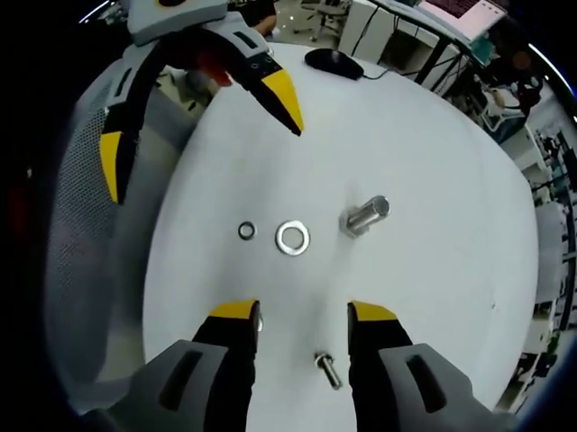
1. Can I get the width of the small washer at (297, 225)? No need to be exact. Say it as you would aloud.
three centimetres
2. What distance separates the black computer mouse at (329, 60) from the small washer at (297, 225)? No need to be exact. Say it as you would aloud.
thirty centimetres
